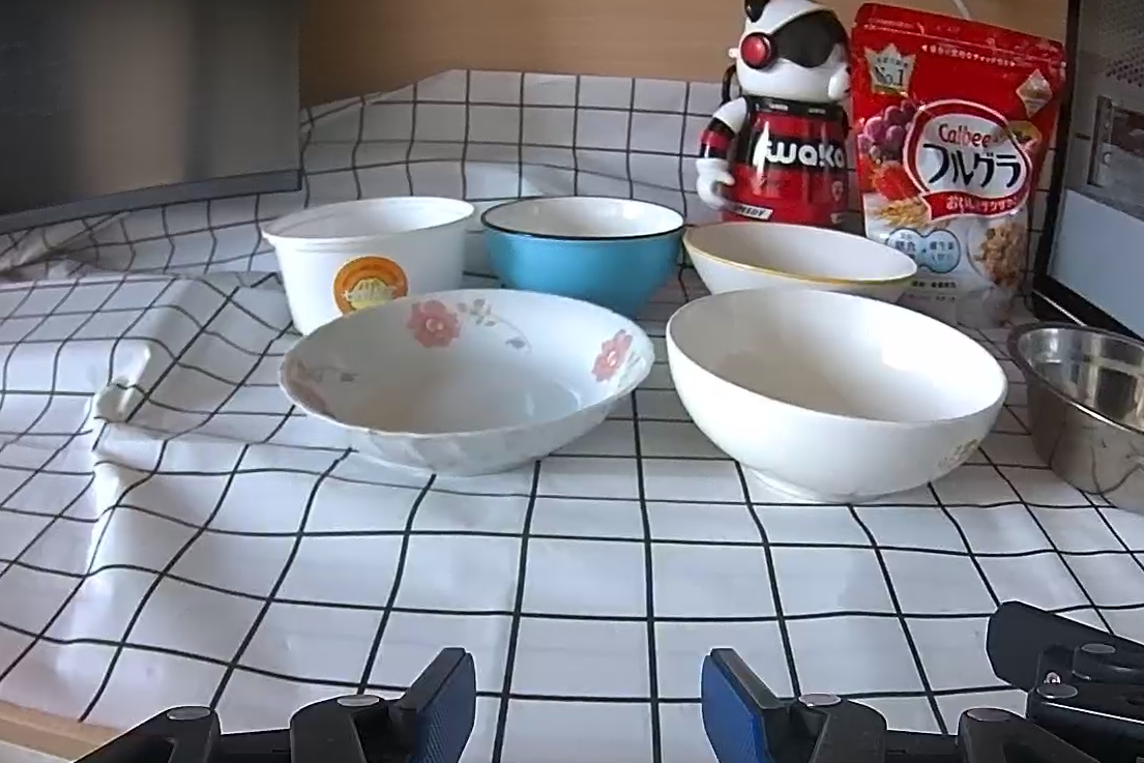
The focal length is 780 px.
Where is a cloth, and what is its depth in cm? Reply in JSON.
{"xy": [64, 414], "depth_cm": 40.8}
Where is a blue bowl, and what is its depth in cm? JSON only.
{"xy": [583, 245], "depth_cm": 45.8}
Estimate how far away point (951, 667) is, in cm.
25.2
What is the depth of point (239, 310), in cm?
50.1
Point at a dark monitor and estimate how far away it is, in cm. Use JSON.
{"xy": [32, 33], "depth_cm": 46.8}
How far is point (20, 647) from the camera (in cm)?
24.5
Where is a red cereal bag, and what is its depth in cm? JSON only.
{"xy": [955, 158], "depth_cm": 52.2}
